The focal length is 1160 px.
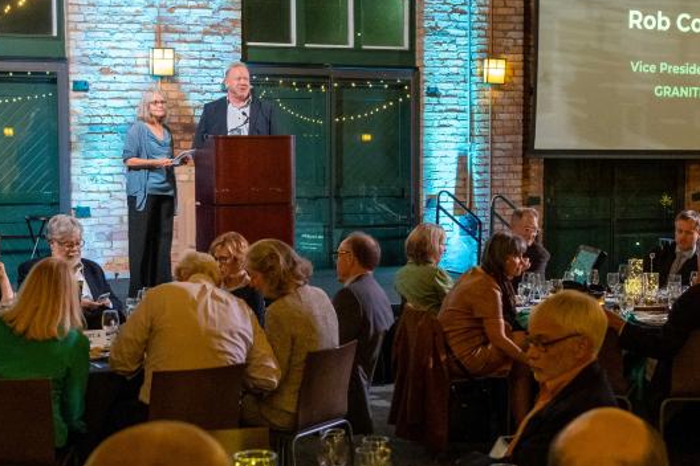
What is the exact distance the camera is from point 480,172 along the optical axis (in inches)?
493

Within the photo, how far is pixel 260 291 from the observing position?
5735mm

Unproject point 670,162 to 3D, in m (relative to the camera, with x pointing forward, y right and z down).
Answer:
(14.00, 3.76, -0.83)

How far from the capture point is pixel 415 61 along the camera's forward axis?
12304 mm

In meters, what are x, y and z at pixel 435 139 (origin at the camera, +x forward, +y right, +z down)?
(12.44, 0.90, -0.99)

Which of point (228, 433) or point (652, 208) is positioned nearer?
point (228, 433)

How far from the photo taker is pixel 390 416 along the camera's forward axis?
22.6 ft

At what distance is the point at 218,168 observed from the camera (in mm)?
9148

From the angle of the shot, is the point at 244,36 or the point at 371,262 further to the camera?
the point at 244,36

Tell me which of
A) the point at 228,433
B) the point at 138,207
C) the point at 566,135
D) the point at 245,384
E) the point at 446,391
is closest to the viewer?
the point at 228,433

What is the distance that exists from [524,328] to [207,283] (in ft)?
8.67

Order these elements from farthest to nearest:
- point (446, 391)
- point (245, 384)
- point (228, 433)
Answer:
point (446, 391), point (245, 384), point (228, 433)

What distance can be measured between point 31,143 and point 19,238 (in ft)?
2.92

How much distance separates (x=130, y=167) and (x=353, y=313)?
429 cm

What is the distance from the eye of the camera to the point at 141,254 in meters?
10.2

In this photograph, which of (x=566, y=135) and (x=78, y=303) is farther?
(x=566, y=135)

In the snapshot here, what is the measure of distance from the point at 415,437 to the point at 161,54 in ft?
17.8

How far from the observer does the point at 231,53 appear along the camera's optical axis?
36.8 feet

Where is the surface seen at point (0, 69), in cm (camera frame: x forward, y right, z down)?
(1041, -315, -148)

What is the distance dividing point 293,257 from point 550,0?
8.05 metres

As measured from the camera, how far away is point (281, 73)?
1166cm

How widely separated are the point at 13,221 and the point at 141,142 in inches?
59.6

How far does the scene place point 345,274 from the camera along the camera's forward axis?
671 cm
